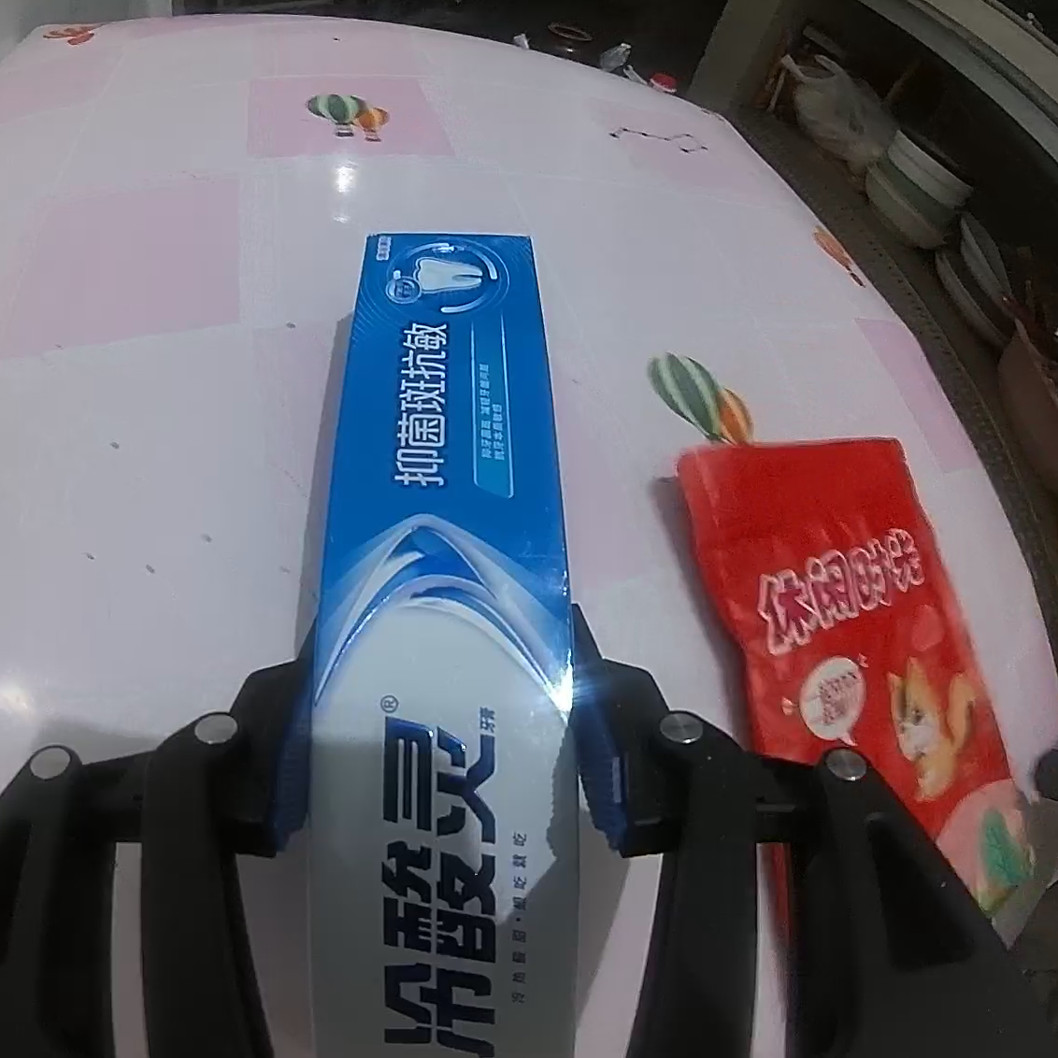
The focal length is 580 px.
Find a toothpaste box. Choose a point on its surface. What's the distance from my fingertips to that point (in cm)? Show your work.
Where the fingertips would meet: pixel (448, 630), depth ~ 13.1 cm
Toothpaste box: pixel (445, 778), depth ~ 8.2 cm
Forward = object depth - fingertip depth = 8.2 - 13.1 = -4.9 cm
Right of the fingertips ~ 0.0 cm
Down from the fingertips ~ 1.2 cm
Total distance = sqrt(forward**2 + right**2 + down**2) = sqrt((-4.9)**2 + 0.0**2 + 1.2**2) = 5.0 cm
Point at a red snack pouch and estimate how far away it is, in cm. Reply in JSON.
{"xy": [813, 541], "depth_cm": 14.3}
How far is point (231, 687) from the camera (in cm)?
11.0
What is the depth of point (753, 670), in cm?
12.6
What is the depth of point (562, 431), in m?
0.160
